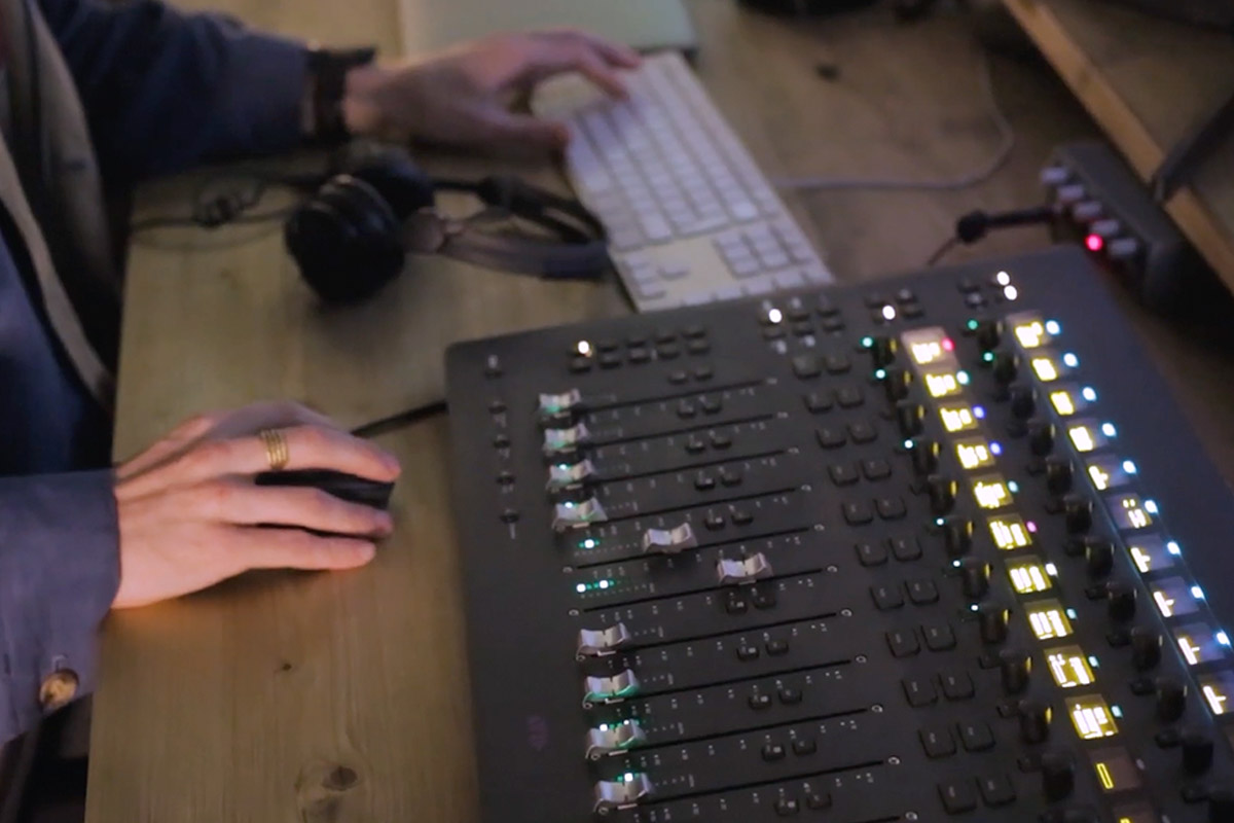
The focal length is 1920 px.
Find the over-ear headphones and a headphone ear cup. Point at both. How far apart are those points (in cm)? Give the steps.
Over-ear headphones: pixel (407, 220), depth ~ 120.7 cm
Headphone ear cup: pixel (346, 241), depth ~ 114.0 cm
Difference across the image ~ 3.5 cm
Depth difference = 120.7 - 114.0 = 6.7 cm
Total distance = sqrt(difference across the image**2 + depth difference**2) = sqrt(3.5**2 + 6.7**2) = 7.6 cm
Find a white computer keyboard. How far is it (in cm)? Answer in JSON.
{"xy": [678, 190], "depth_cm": 124.2}
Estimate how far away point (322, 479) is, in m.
1.034
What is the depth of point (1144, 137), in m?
1.157
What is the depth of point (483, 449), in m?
1.046
